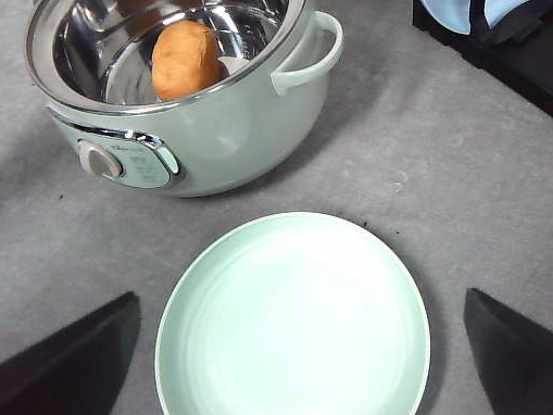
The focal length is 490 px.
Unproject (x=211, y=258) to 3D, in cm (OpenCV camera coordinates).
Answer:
(-5.2, 4.1, 40.2)

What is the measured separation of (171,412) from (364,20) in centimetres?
42.9

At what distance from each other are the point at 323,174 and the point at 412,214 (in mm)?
89

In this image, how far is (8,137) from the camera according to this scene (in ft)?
1.81

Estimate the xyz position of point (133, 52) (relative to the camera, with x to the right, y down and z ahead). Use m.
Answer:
(-0.137, -0.148, 0.474)

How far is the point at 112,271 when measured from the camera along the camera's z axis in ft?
1.45

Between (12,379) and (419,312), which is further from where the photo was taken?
(419,312)

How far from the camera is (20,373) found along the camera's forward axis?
0.09m

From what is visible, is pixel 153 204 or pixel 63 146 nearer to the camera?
pixel 153 204

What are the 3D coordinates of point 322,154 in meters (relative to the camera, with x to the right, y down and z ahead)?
(0.043, -0.050, 0.458)

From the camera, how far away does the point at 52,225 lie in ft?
1.58

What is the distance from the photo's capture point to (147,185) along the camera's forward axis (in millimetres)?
406

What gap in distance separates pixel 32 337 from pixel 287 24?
1.081 feet

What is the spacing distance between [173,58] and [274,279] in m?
0.20

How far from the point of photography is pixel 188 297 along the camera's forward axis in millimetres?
393

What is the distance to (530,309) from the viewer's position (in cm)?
35.6

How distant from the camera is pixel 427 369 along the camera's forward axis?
1.077 feet

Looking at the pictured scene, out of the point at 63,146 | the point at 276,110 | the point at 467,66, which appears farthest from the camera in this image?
the point at 63,146

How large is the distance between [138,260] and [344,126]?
22.6 centimetres

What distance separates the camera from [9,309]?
0.45 m

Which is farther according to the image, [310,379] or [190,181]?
[190,181]

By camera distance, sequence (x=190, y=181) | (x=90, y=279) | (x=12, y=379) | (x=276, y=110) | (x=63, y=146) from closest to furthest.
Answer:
1. (x=12, y=379)
2. (x=276, y=110)
3. (x=190, y=181)
4. (x=90, y=279)
5. (x=63, y=146)

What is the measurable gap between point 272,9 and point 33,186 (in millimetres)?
296
